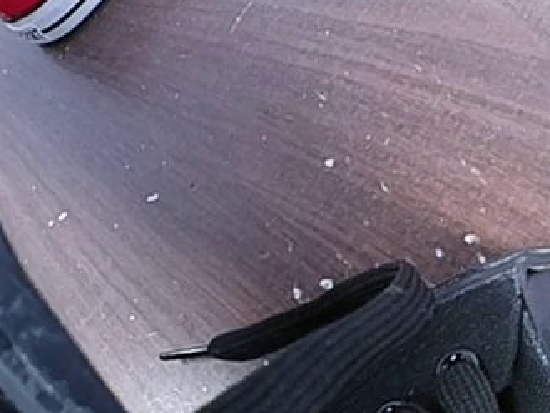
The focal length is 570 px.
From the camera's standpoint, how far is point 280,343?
168mm

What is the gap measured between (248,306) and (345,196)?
1.86 inches

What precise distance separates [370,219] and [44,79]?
211 millimetres

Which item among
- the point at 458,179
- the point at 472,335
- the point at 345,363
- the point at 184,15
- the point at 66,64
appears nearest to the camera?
the point at 345,363

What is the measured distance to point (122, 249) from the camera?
0.214 meters

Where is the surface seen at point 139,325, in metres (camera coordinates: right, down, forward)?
(-0.048, 0.042, 0.196)

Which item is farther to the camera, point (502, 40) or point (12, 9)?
point (12, 9)

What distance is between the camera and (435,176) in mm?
171

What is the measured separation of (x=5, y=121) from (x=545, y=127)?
0.272 m

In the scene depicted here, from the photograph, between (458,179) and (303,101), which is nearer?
(458,179)

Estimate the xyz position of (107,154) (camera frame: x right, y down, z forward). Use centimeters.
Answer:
(-7.3, -2.4, 24.2)

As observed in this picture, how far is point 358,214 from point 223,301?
0.053 m

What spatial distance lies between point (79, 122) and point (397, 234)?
166mm

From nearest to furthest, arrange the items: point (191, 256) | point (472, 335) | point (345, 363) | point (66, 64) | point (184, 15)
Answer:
point (345, 363) → point (472, 335) → point (191, 256) → point (184, 15) → point (66, 64)

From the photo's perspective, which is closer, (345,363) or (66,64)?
(345,363)

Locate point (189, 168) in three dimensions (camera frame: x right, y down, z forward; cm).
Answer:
(-3.3, -1.5, 21.6)

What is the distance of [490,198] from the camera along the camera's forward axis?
0.160m

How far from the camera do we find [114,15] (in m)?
0.287

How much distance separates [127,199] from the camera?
224 millimetres

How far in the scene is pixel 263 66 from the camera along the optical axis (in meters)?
0.221

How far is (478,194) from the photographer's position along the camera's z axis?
0.162 m

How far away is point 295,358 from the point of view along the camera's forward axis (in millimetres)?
74

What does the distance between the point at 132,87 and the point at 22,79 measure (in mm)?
99
